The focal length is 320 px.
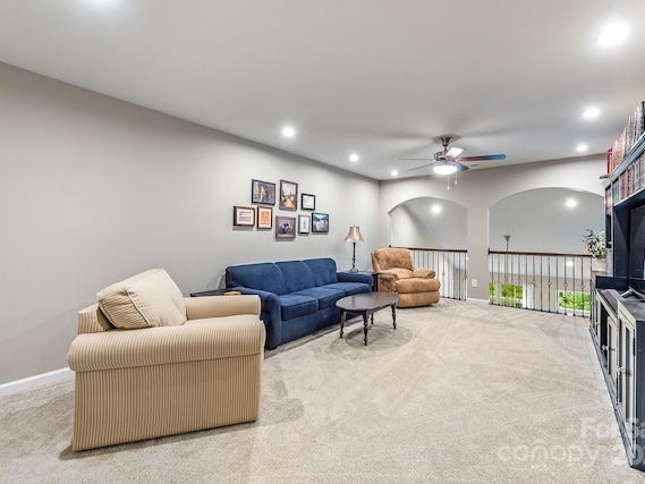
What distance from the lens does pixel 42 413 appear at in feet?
7.74

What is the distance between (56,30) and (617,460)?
4229 mm

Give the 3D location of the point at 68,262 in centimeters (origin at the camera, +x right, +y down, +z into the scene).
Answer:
(-220, 18, 290)

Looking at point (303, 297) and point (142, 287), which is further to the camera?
point (303, 297)

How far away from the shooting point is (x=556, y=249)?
807 cm

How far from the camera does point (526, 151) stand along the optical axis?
4.64m

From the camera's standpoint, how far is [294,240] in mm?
5137

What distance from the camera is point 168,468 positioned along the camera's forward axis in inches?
69.1

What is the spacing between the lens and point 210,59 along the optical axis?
2.44 m

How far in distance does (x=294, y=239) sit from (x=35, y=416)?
344cm

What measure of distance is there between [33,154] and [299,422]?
117 inches

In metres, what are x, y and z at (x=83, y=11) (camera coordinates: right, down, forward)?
(-1.39, -1.34, 1.93)

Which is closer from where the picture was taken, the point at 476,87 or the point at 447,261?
the point at 476,87

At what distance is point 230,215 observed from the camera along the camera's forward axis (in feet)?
13.8

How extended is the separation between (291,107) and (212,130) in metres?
1.27

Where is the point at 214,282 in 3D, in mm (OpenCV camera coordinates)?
(-1324, 504, 4046)

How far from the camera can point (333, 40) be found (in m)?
2.14

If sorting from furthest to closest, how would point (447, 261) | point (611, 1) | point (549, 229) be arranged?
1. point (447, 261)
2. point (549, 229)
3. point (611, 1)

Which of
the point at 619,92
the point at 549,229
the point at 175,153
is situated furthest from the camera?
the point at 549,229

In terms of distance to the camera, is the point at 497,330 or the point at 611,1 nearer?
the point at 611,1

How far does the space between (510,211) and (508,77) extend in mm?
5906

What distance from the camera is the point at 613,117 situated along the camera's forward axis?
329cm

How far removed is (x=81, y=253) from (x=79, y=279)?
233mm
